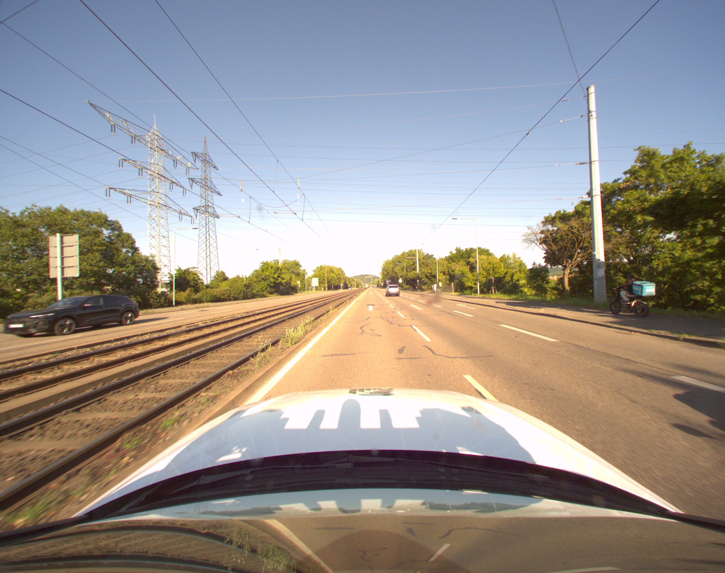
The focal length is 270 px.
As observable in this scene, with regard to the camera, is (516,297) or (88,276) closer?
(516,297)

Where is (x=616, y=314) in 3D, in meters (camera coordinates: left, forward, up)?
(-10.06, 10.94, -1.17)

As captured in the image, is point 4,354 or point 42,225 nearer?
point 4,354

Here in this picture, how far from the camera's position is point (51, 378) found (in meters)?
4.98

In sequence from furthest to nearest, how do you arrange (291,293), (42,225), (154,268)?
(291,293), (154,268), (42,225)

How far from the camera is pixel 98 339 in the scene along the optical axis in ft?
31.2

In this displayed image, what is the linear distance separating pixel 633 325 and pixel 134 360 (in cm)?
1395

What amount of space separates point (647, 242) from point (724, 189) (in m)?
11.7

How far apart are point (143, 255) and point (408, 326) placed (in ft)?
122

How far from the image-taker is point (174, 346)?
7.99 meters

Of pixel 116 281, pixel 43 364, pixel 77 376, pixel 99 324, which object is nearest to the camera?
pixel 77 376

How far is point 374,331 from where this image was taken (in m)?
8.90

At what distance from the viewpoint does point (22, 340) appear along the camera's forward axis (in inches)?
414

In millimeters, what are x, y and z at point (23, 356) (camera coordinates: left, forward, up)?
(9090, 7161, -1874)

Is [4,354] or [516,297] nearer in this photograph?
[4,354]

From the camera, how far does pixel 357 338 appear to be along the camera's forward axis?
25.5 ft

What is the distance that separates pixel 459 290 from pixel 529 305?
83.8 feet

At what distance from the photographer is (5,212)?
2345cm

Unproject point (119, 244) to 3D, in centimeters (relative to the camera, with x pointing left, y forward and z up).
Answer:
(2952, 3222, 477)

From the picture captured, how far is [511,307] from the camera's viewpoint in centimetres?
1634

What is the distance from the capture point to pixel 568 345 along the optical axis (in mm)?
6556

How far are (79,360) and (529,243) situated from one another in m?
22.5

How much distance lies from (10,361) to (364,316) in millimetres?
10917
